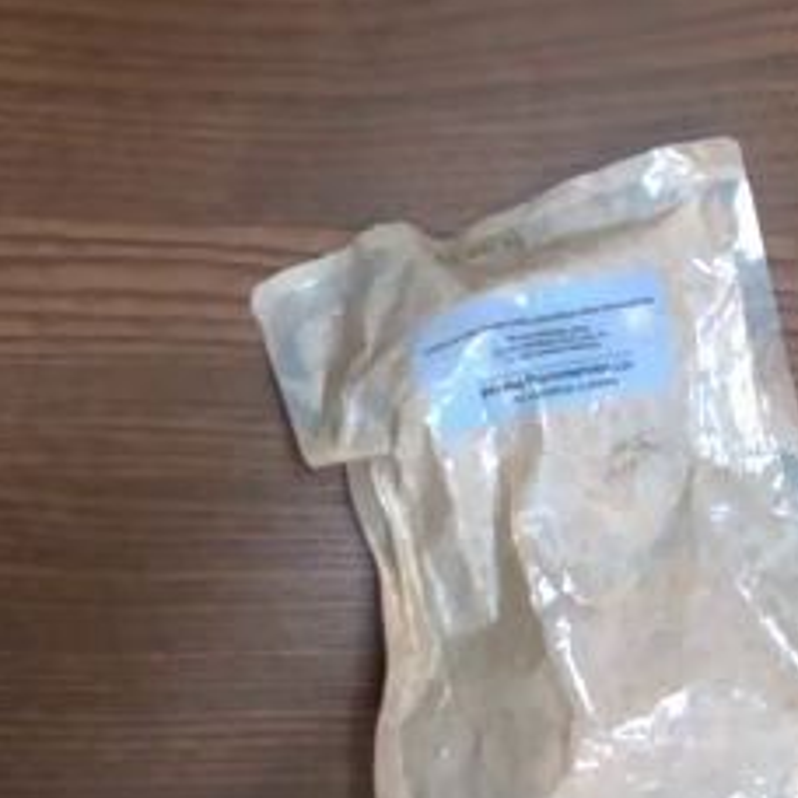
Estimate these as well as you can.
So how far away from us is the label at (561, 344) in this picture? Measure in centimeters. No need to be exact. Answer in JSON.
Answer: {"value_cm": 31}
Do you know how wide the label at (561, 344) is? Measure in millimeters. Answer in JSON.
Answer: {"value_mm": 32}
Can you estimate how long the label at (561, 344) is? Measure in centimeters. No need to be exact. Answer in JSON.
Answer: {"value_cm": 7}
